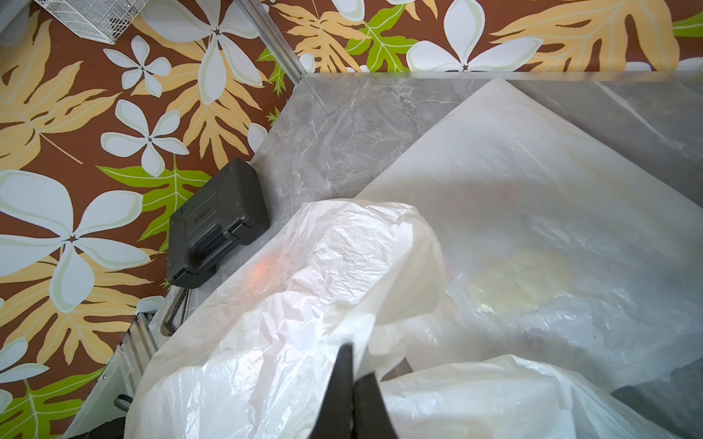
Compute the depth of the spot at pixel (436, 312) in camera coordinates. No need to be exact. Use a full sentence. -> The camera sees the spot at pixel (436, 312) at a depth of 30 centimetres.
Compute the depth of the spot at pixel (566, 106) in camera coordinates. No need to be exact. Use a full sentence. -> The camera sees the spot at pixel (566, 106) at a depth of 33 centimetres.
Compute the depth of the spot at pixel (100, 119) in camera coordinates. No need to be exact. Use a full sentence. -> The camera sees the spot at pixel (100, 119) at a depth of 46 centimetres.
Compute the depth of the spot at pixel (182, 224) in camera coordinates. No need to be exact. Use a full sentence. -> The camera sees the spot at pixel (182, 224) at a depth of 55 centimetres.
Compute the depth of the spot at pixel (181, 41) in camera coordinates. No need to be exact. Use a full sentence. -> The camera sees the spot at pixel (181, 41) at a depth of 52 centimetres.
